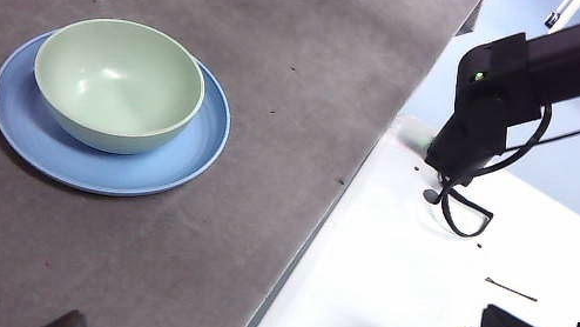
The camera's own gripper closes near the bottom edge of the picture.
| lateral gap from the fingertips to the black arm segment at (513, 89) (inches) | right 7.8 |
| the plate at (179, 152) fingertip range (inches) | 15.2 |
| distance, fingertips to the bowl at (119, 81) (inches) | 17.3 |
| fingertip plane to the black arm segment at (513, 89) (inches) | 14.5 |
